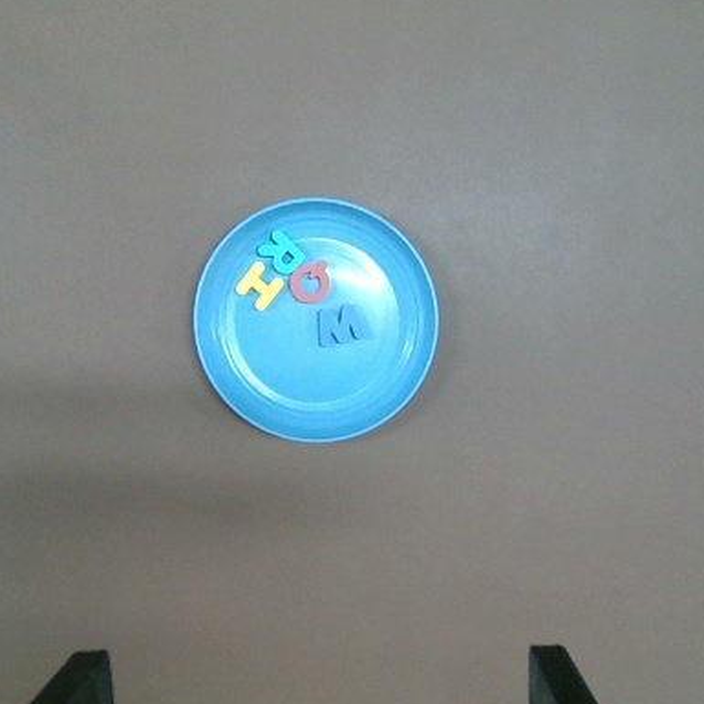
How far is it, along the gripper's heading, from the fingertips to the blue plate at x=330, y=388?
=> Approximately 438 millimetres
